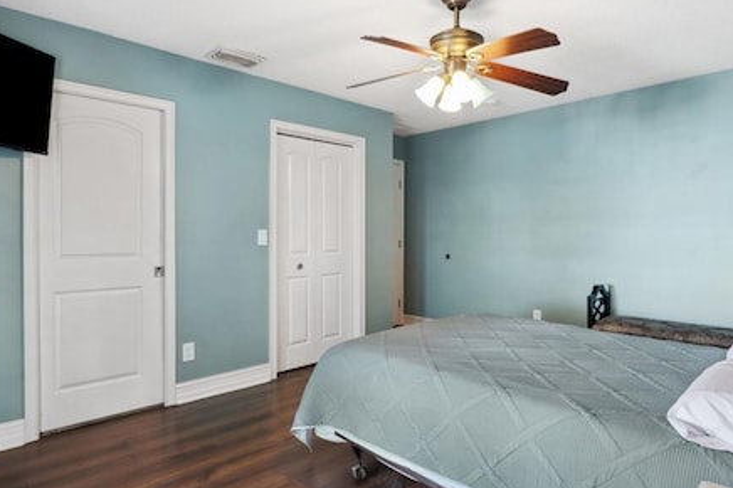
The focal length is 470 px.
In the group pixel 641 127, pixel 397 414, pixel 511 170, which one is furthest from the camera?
pixel 511 170

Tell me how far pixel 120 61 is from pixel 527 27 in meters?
2.54

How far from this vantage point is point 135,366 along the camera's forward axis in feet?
10.6

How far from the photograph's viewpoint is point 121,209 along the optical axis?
3.11 meters

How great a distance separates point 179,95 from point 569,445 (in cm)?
315

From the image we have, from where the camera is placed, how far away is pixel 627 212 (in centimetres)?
401

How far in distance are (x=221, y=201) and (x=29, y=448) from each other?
6.06 ft

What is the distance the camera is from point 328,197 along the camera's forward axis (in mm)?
4305

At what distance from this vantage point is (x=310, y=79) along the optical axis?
3.76 m

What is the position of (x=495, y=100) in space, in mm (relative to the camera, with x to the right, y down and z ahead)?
(1187, -1324, 4258)

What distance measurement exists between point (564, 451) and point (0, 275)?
2.94 metres

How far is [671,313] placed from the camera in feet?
12.4

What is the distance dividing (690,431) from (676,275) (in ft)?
9.46

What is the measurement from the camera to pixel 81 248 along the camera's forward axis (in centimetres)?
297

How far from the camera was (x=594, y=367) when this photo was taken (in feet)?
6.55

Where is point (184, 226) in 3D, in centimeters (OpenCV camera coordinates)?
(-128, -13, 337)

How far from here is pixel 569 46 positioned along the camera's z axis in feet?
9.88

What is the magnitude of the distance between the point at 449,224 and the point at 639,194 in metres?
2.02

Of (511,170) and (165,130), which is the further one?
(511,170)

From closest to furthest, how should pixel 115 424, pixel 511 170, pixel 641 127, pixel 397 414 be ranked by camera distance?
1. pixel 397 414
2. pixel 115 424
3. pixel 641 127
4. pixel 511 170

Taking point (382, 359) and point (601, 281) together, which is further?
point (601, 281)

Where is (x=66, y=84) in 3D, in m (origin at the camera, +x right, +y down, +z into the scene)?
(-1.76, -0.94, 2.83)

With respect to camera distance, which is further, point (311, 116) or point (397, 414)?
point (311, 116)
